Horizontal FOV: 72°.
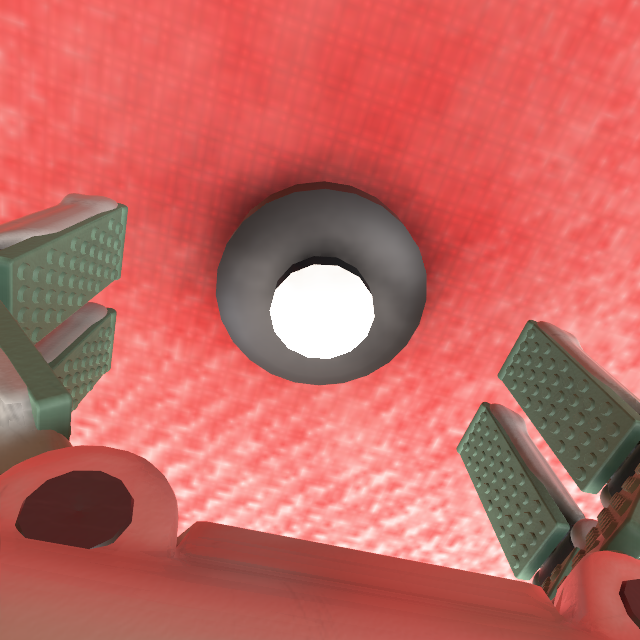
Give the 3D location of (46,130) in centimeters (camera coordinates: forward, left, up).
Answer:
(13.7, 8.5, 5.9)

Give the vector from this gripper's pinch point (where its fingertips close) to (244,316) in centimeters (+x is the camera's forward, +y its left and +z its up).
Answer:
(1.4, 2.3, 0.8)

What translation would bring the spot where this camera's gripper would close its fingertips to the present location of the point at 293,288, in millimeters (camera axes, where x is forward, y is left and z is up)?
(1, 6, 16)

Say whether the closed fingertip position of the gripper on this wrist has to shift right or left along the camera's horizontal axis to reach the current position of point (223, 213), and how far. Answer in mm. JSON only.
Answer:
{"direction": "left", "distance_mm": 31}

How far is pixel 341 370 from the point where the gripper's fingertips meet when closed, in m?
0.027

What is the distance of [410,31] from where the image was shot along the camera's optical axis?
0.126m

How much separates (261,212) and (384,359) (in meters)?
0.065

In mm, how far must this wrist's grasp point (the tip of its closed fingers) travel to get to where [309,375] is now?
27

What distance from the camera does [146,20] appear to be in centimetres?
12.4

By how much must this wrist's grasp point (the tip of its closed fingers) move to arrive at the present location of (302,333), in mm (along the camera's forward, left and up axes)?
(8, 4, 3)

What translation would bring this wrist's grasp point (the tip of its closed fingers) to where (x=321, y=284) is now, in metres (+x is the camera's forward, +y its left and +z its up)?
(0.001, -0.002, 0.017)

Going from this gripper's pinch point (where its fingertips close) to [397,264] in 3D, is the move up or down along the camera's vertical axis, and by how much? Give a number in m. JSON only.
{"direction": "up", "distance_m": 0.024}

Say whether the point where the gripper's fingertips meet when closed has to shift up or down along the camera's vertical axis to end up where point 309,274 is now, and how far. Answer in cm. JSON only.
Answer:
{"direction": "up", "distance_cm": 2.0}

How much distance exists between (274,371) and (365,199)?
2.62 inches

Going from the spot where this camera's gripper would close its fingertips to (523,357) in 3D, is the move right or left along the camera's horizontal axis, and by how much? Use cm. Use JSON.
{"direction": "right", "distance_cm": 5.9}

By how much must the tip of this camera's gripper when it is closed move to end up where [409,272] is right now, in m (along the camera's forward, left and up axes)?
(0.009, -0.030, 0.022)

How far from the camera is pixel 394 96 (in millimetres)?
134

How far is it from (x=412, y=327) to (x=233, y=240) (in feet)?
0.215

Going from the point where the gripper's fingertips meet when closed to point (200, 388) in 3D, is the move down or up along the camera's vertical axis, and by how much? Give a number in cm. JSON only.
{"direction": "down", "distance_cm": 2.1}

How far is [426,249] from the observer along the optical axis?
6.09 inches
